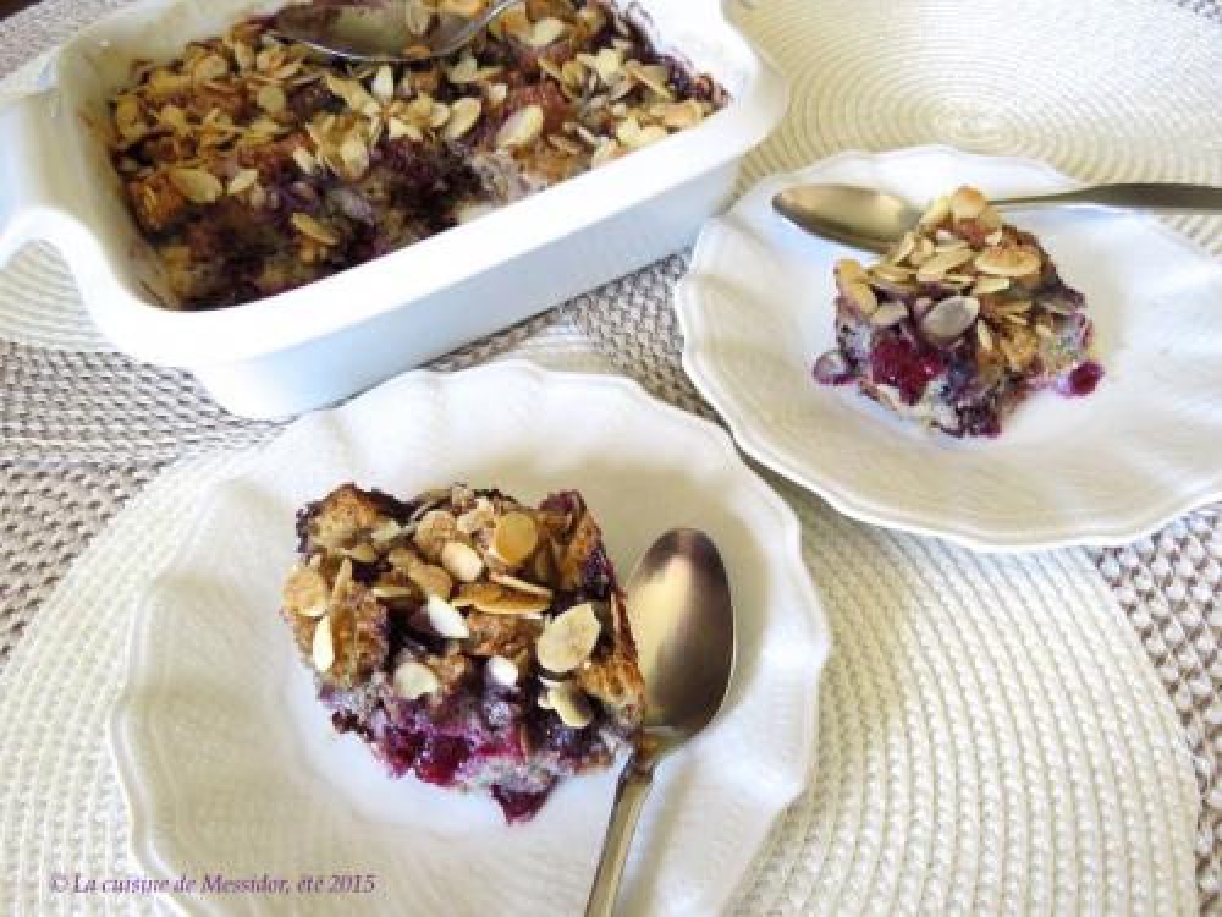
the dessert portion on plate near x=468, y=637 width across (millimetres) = 97
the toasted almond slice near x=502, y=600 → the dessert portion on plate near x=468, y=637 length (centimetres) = 1.3
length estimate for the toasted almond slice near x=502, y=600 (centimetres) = 2.2
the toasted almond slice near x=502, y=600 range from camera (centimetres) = 37.2
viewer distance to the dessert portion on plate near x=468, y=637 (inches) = 14.7
